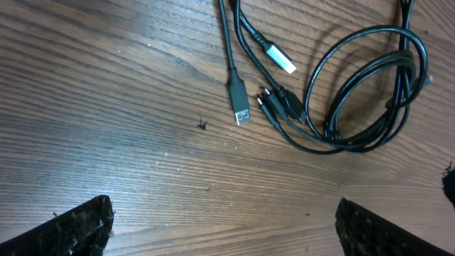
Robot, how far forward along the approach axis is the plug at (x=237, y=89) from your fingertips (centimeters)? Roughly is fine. 11
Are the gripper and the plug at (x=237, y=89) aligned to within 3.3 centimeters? yes
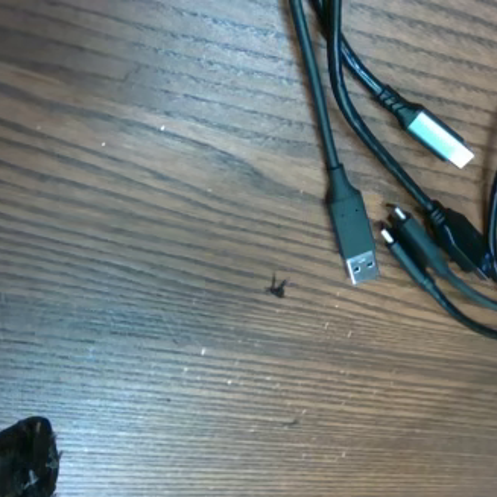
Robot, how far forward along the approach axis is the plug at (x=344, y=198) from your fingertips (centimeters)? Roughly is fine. 11
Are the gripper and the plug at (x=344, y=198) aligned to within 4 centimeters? yes
